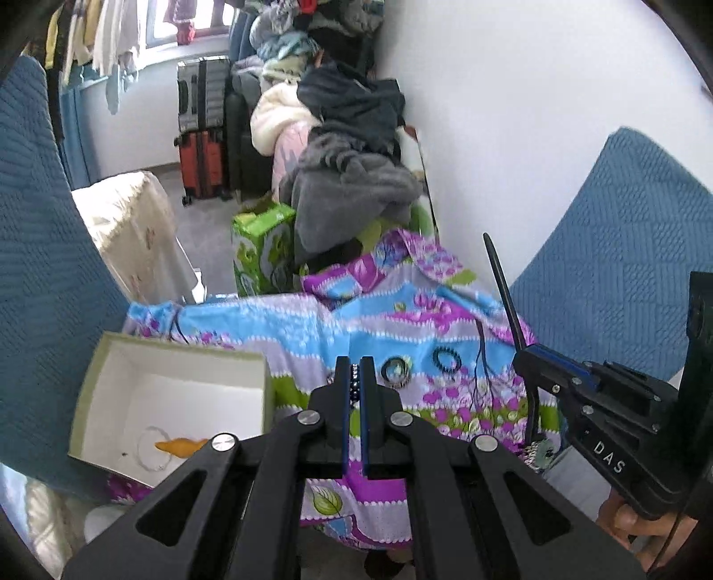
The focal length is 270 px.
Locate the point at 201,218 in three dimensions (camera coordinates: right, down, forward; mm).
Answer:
(-816, -407, 1279)

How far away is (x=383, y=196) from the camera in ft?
1.99

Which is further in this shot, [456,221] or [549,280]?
[456,221]

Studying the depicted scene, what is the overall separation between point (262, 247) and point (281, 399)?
0.50 m

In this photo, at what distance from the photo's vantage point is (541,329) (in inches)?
17.09

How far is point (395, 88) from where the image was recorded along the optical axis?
799 millimetres

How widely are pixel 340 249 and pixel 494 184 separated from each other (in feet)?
1.49

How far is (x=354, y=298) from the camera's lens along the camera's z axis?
2.137 feet

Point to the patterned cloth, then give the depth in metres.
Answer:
(312, 321), 0.437 metres

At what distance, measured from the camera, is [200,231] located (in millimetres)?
1209

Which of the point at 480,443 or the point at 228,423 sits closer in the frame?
the point at 480,443

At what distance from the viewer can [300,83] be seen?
2.490 feet

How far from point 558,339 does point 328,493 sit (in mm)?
453

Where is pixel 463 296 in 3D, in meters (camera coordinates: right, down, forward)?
(0.241, 0.005, 0.563)

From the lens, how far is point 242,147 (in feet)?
3.71

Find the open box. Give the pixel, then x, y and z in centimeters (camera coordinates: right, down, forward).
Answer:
(178,393), at (-25.4, 14.4, 32.3)

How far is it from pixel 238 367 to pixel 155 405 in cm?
16.9

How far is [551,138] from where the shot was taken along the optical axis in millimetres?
394

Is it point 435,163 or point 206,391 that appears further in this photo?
point 435,163
